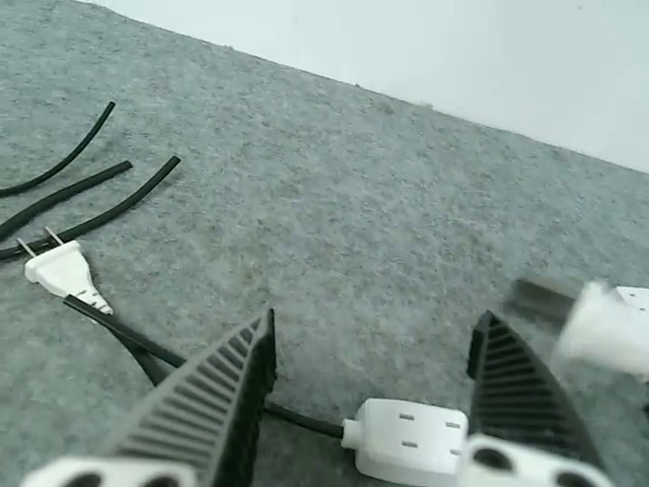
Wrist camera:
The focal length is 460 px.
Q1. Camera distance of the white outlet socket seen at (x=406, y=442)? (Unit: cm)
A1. 17.3 cm

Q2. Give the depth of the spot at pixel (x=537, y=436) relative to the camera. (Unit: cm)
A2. 8.6 cm

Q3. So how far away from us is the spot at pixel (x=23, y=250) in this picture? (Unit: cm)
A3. 18.4 cm

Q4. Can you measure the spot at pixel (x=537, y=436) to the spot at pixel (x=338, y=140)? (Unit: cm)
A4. 24.2 cm

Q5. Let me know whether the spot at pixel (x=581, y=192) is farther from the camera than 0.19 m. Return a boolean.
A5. true

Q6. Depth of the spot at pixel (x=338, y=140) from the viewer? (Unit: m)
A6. 0.303 m

